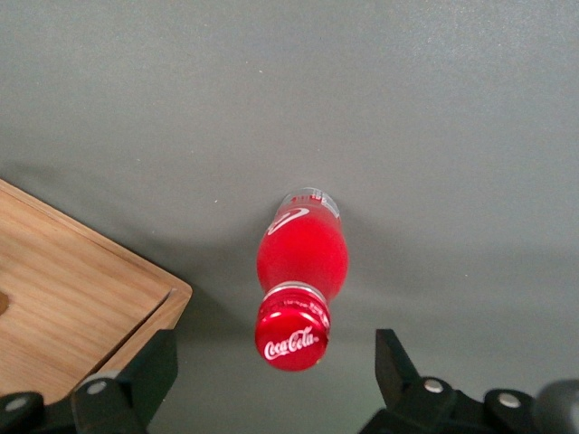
Compute the depth of the surface at <239, 218> in camera coordinates. In meters, please. Tell me briefly.
Somewhere near 0.306 m.
The surface at <447, 185> or the surface at <445, 420>: which one is nearer the camera? Tell me briefly.
Looks like the surface at <445, 420>.
Of the surface at <42, 30> and the surface at <175, 407>, which sits deeper in the scene? Tell me briefly.
The more distant is the surface at <175, 407>.
depth from camera for the surface at <330, 192>
In meters, please. Tell me briefly.
It's roughly 0.296 m from the lens.
Let me check the distance from the surface at <158, 372> to the surface at <239, 218>. In meters, please. Tell me briefly.
Somewhere around 0.191 m.
what depth is the surface at <158, 372> at
In meters, please. Tell me briefly.
Depth: 0.123 m.
I want to know how far the surface at <330, 192> is from the surface at <175, 407>. In meters, please. Tell me briefly.
~0.277 m
